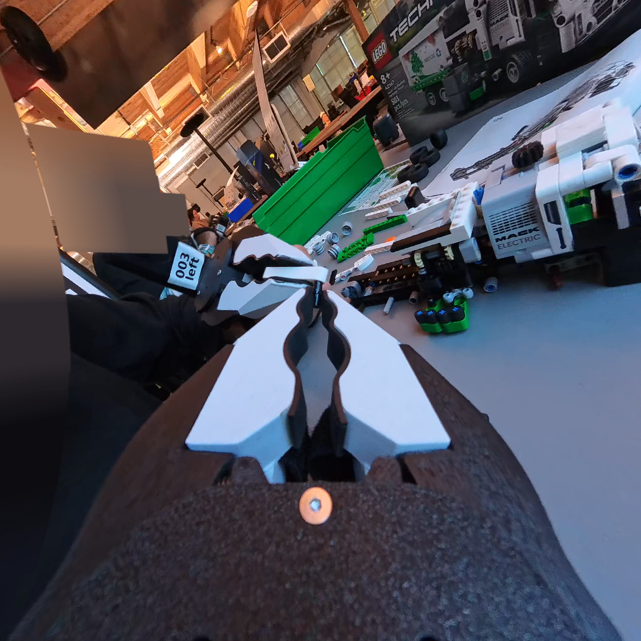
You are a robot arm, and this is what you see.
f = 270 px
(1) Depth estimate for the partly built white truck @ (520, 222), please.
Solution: 5.5 inches
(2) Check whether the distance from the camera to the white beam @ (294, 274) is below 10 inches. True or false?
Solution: true
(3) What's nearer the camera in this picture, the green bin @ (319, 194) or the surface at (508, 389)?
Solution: the surface at (508, 389)
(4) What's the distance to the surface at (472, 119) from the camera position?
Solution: 17.0 inches
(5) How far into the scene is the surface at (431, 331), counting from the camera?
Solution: 7.4 inches
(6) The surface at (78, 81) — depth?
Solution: 112.9 inches
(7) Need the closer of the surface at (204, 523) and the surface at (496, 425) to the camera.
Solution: the surface at (204, 523)
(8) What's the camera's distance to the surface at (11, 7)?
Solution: 90.4 inches
